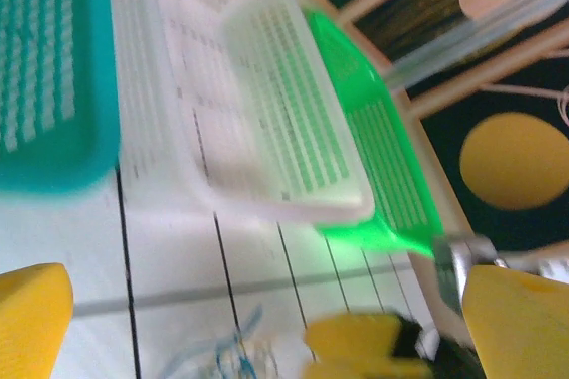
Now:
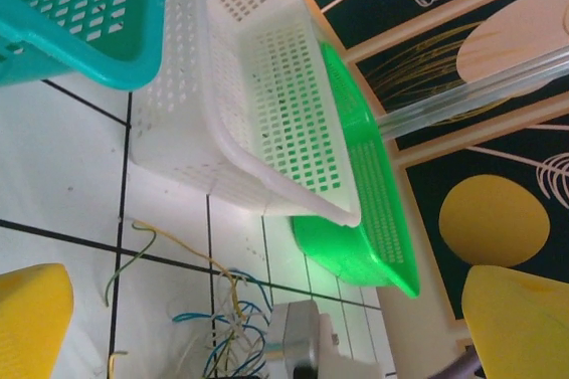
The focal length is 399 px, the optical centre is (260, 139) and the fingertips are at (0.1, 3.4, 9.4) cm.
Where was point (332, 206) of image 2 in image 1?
[339, 209]
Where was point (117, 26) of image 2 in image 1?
[68, 111]
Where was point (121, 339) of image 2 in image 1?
out of view
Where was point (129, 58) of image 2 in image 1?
[86, 154]
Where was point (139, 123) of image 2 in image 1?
[127, 163]
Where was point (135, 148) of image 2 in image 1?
[129, 192]
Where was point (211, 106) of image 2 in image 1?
[185, 162]
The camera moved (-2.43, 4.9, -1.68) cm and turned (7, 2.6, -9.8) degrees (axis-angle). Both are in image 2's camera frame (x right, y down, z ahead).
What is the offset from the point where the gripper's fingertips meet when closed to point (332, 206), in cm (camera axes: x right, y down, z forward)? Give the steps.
Match in image 1: (339, 209)
Lens distortion: small
Corrected for the turn = (339, 209) rotated by (-7, -2.6, 9.8) degrees = (305, 271)
Parallax in y = 271 - 206 = 65 px
Pixels from centre = 271 - 139 = 132 px
Depth = (focal length · move down - pixels from centre · move ahead) / parallax = (399 · 4.9 - 132 · (-1.68)) / 65 = (1955.1 - (-221.76)) / 65 = 2176.86 / 65 = 33.5 cm
Right of the camera = (x - centre x) · depth / focal length = (332 - 260) · 33.5 / 399 = 6.0 cm
Down from the camera = (y - centre y) · depth / focal length = (206 - 139) · 33.5 / 399 = 5.6 cm
Offset = (right, down, depth) - fingertips = (6.0, 5.6, 33.5) - (0.1, 3.4, 9.4) = (5.9, 2.2, 24.1) cm
If I closed now, would that point be between the fingertips? no
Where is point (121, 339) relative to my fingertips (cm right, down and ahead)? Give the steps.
Match in image 1: out of view, so can't triangulate
Depth by eye ≈ 24.2 cm
Right of the camera = (x - centre x) · depth / focal length = (121 - 260) · 24.2 / 399 = -8.4 cm
Down from the camera = (y - centre y) · depth / focal length = (339 - 139) · 24.2 / 399 = 12.1 cm
Offset = (right, down, depth) - fingertips = (-8.4, 12.1, 24.2) - (0.1, 3.4, 9.4) = (-8.5, 8.7, 14.8) cm
If I closed now, would that point be between the fingertips? no
